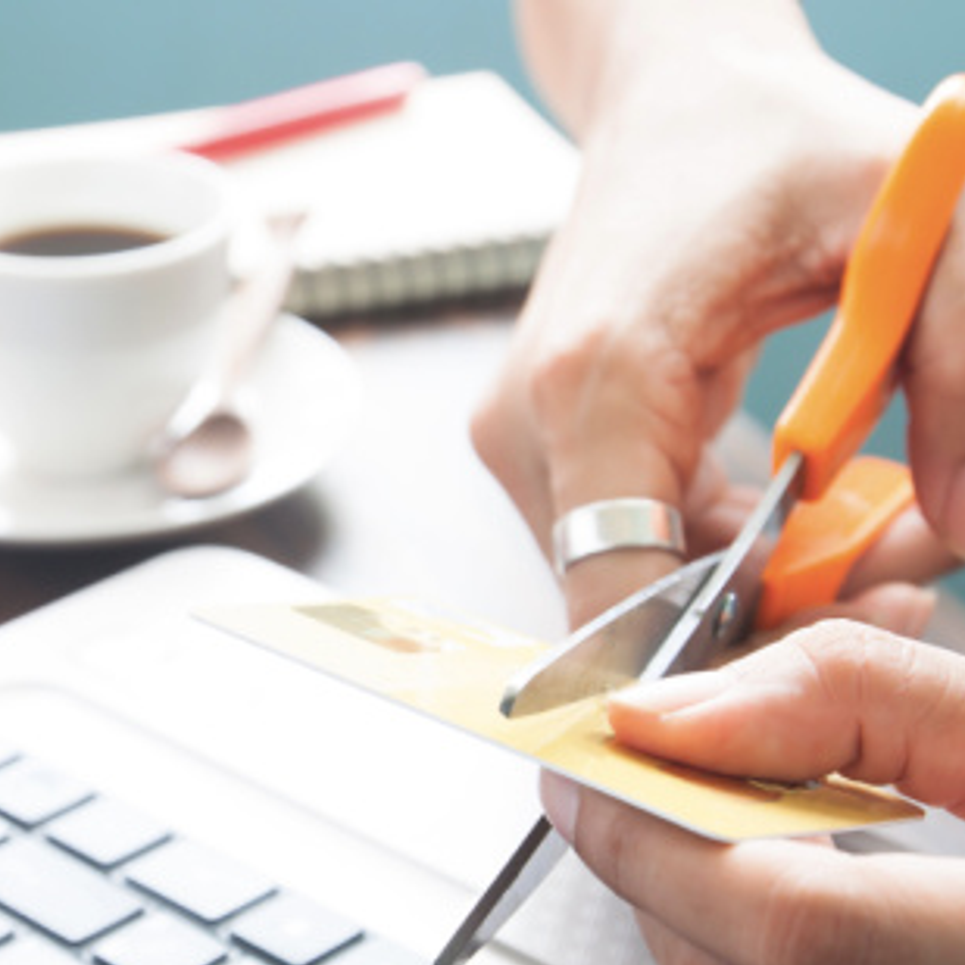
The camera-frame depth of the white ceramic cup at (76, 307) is 578 mm.
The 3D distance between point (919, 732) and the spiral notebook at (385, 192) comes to 319 mm.
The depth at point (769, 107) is 559 mm.
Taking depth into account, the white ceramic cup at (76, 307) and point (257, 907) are 159 mm apart.
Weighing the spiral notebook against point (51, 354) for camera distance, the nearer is point (51, 354).
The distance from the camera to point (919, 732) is 421 mm.
